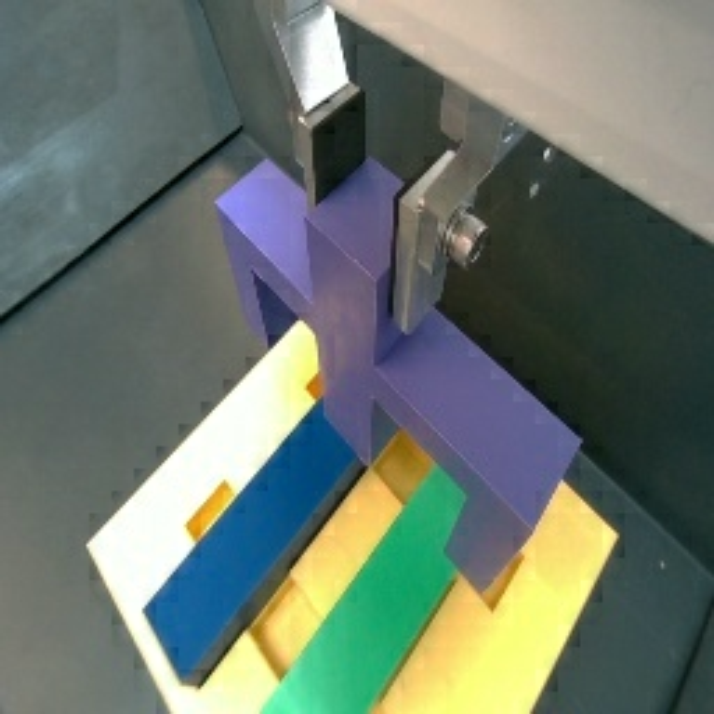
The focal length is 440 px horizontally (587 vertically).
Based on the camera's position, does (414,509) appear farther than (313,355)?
No

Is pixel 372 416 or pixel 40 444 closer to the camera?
pixel 372 416

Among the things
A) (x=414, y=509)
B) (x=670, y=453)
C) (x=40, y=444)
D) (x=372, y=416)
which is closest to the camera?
(x=372, y=416)

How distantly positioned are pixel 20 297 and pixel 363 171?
40.3cm

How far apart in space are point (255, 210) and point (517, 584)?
0.695ft

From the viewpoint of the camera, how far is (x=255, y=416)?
0.30 meters

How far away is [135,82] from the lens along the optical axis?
446 mm

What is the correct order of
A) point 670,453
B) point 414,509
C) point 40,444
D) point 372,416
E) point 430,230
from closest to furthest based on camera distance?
point 430,230 → point 372,416 → point 414,509 → point 670,453 → point 40,444

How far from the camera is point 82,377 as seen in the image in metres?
0.38

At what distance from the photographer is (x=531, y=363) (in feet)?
1.12

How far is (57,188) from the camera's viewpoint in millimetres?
416

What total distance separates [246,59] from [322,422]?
12.73 inches

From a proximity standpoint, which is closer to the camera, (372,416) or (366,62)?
(372,416)

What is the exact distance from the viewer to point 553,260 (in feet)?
0.96

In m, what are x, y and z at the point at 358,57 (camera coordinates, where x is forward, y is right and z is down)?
(0.340, 0.007, -0.177)

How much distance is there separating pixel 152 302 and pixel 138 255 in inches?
2.01

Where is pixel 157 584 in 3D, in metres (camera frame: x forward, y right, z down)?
(0.256, -0.113, 0.101)

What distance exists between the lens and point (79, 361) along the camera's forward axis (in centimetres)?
38.4

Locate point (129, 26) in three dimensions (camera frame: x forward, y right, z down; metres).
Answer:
(0.442, -0.225, -0.254)

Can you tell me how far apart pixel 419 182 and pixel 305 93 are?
1.62 inches

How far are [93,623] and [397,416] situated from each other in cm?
26.6

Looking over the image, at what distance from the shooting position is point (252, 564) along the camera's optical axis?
0.769ft

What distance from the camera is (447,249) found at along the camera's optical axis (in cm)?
11.8
